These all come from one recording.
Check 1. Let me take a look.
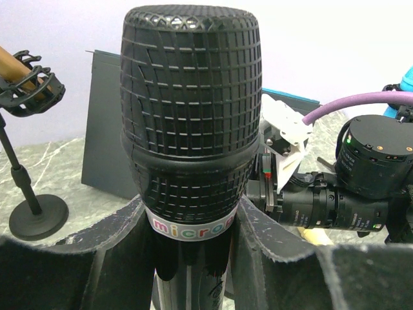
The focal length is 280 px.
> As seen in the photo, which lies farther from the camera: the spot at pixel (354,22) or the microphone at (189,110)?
spot at pixel (354,22)
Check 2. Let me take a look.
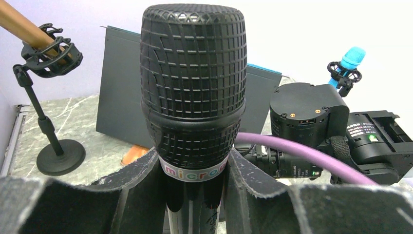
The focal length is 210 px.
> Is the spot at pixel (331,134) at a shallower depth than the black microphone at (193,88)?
no
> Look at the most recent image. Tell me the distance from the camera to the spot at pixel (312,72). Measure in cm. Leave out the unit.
99.8
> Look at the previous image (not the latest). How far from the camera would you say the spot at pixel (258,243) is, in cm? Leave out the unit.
7.4
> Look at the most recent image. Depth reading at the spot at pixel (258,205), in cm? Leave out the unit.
4.7
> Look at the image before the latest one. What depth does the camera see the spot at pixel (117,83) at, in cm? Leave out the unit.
55.4
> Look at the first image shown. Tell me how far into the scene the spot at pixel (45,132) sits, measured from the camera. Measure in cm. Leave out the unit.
75.2
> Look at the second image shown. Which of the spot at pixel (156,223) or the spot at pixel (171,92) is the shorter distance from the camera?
spot at pixel (171,92)
